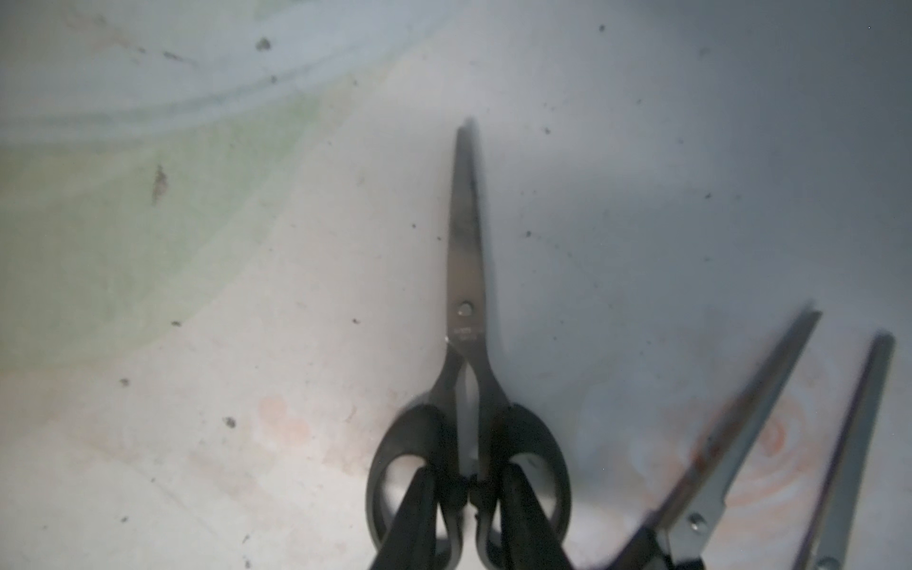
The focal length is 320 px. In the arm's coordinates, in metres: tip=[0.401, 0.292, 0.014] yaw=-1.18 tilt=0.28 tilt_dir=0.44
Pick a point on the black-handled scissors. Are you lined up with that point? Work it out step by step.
Black-handled scissors: pixel (514, 432)
Going straight down, the gripper lands at: (459, 475)
Gap right in the picture ≈ 0.015 m
Gap up in the picture ≈ 0.015 m
Picture right, in the arm's axes = (cos(yaw), sin(yaw)) = (cos(-1.18), sin(-1.18)) = (0.381, -0.925)
Picture up, in the arm's axes = (-sin(yaw), cos(yaw)) = (0.925, 0.381)
Move = gap right × picture right + gap up × picture up = 0.015 × (0.381, -0.925) + 0.015 × (0.925, 0.381) = (0.020, -0.008) m
New position = tip + move = (0.401, 0.292) + (0.020, -0.008) = (0.421, 0.284) m
Length of the move = √(0.020² + (-0.008)²) = 0.022 m
Lined up (within 0.02 m)? 0.022 ≥ 0.02, so no
